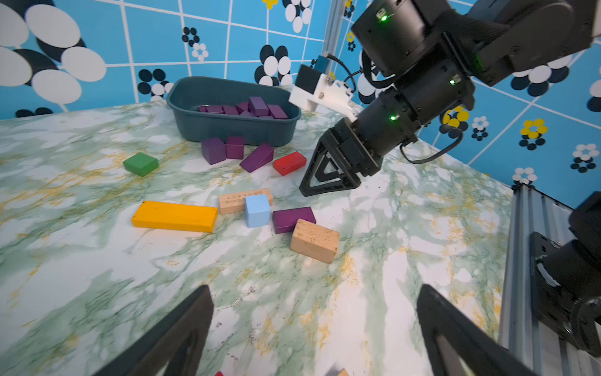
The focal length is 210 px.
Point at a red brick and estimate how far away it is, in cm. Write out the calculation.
Pixel: (289, 163)
Edge pixels: (275, 170), (304, 156)
Size in pixels = √((304 - 275)² + (170 - 156)²) = 32 px
True size ≈ 6.5 cm
Depth = focal length × true size / size in pixels = 210 × 6.5 / 32 = 42.7 cm
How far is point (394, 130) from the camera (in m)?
0.220
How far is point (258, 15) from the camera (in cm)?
56.8
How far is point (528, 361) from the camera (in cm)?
24.6
